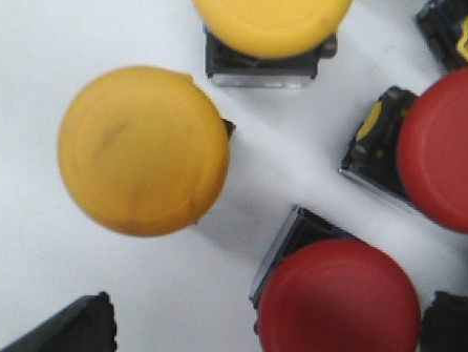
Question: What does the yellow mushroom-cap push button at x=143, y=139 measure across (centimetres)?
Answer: 3.7

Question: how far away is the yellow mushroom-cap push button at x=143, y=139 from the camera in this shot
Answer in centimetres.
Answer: 11.4

